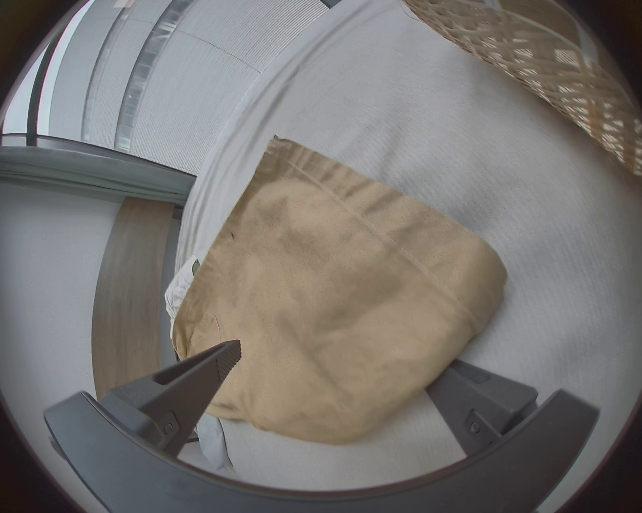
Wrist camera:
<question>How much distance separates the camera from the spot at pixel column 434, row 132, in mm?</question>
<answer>75 mm</answer>
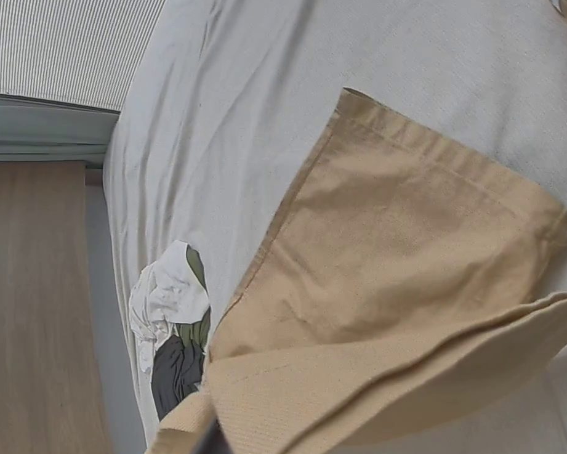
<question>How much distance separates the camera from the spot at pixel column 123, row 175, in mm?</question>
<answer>974 mm</answer>
